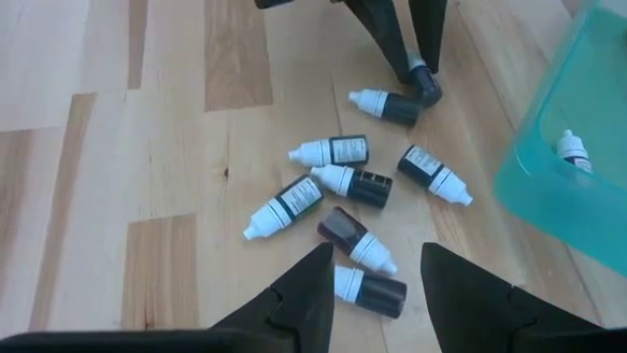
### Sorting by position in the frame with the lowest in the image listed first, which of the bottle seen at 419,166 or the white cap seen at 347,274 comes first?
The white cap

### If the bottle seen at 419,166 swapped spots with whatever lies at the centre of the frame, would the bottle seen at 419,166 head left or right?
Left

